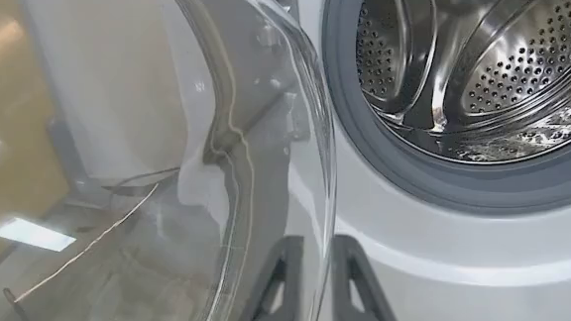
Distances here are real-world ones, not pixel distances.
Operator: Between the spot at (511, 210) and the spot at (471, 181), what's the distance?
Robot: 5.0 centimetres
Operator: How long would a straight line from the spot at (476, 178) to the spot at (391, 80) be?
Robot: 35.8 centimetres
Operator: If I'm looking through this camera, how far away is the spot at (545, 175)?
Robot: 46.3 centimetres
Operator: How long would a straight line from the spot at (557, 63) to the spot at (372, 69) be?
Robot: 27.3 centimetres
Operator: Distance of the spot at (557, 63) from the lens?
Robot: 69.1 centimetres
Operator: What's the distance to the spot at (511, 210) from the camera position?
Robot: 46.9 centimetres
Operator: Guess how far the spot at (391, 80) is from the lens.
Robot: 80.2 centimetres
